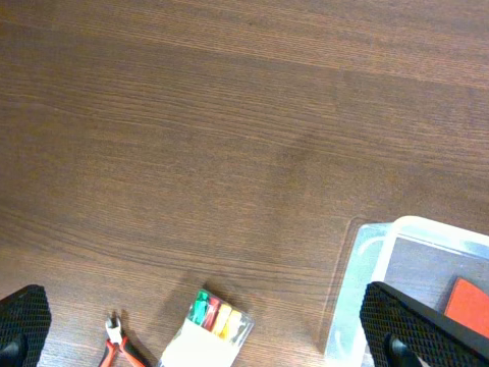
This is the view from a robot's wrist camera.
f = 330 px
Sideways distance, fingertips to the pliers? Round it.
Left: 10 centimeters
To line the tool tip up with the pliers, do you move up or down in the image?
Down
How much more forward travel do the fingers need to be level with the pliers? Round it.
Roughly 19 centimeters
